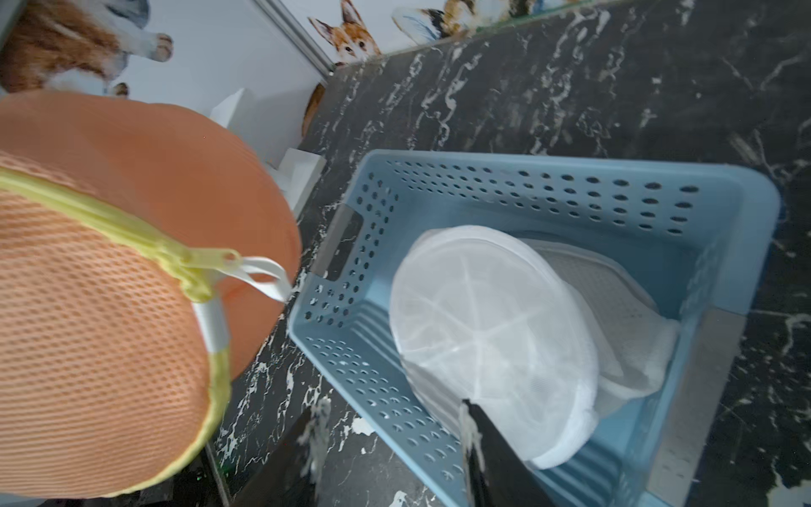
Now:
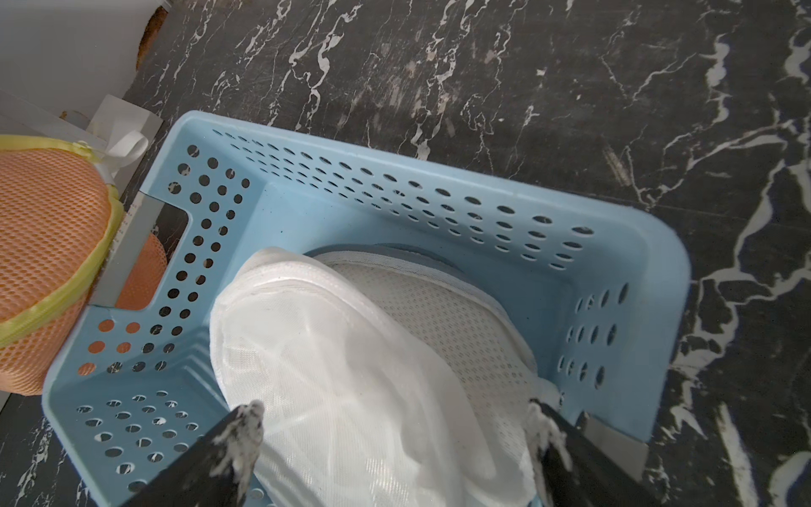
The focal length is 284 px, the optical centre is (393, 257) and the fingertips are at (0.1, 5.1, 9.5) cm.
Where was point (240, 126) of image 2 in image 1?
[409, 154]
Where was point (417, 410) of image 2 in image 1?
[562, 323]
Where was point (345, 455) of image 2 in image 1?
[490, 374]
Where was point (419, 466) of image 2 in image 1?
[561, 367]
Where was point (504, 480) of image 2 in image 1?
[631, 379]
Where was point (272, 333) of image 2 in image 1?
[437, 284]
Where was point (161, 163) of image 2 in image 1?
[354, 183]
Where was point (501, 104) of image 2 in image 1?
[616, 112]
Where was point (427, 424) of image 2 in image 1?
[570, 333]
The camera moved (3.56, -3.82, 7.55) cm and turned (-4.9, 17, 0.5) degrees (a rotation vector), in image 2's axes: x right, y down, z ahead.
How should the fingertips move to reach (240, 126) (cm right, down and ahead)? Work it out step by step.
In image 1: (409, 154)
Lens distortion: small
Corrected for the turn = (409, 154) rotated by (4.9, -17, -0.5) degrees = (321, 122)
Shift in x = 321 - 240 = 81 px
Pixels from centre = 321 - 393 = -72 px
Depth = (focal length · move right - pixels from centre · move ahead) / shift = (284 · 3.56 - (-72) · 7.55) / 81 = (1011.04 - (-543.6)) / 81 = 1554.64 / 81 = 19.2 cm
Right of the camera ≈ -10.4 cm
Down from the camera ≈ -8.2 cm
From the fingertips = (right, down, depth) - fingertips = (-10.4, -8.2, 19.2) - (0.1, 5.1, 9.5) = (-10.5, -13.3, 9.7) cm
Between the fingers? no
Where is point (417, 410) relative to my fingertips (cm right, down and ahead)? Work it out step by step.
In image 1: (562, 323)
Lens distortion: small
Corrected for the turn = (562, 323) rotated by (4.9, -17, -0.5) degrees = (461, 291)
Shift in y = 291 - 410 = -119 px
Pixels from centre = 291 - 257 = 34 px
Depth = (focal length · move down - pixels from centre · move ahead) / shift = (284 · (-3.82) - 34 · 7.55) / (-119) = (-1084.88 - 256.7) / (-119) = -1341.58 / (-119) = 11.3 cm
Right of the camera ≈ 0.9 cm
Down from the camera ≈ 5.7 cm
From the fingertips = (right, down, depth) - fingertips = (0.9, 5.7, 11.3) - (0.1, 5.1, 9.5) = (0.8, 0.6, 1.8) cm
Between the fingers? maybe
